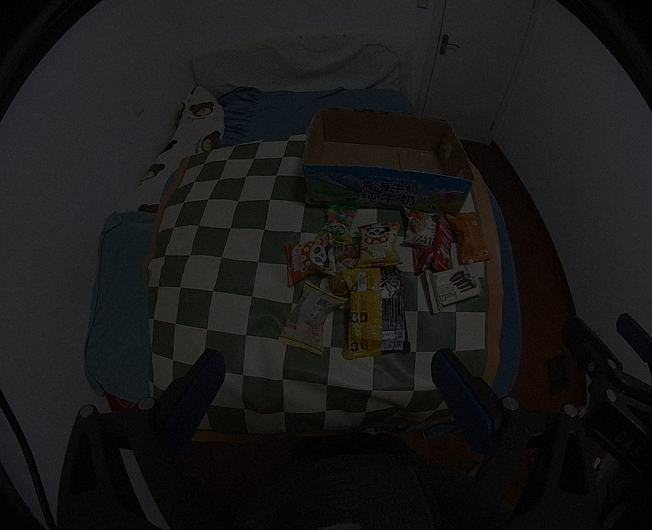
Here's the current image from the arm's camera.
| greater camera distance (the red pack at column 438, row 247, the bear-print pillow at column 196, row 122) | The bear-print pillow. |
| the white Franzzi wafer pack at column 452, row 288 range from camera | 297 millimetres. |
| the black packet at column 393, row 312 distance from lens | 302 millimetres. |
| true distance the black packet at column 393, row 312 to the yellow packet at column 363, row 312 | 38 millimetres. |
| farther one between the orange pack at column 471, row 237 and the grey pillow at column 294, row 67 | The grey pillow. |
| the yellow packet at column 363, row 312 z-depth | 307 millimetres. |
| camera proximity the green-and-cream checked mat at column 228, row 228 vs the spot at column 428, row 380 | The spot at column 428, row 380. |
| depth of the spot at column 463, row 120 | 1695 millimetres. |
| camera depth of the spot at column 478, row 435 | 63 millimetres. |
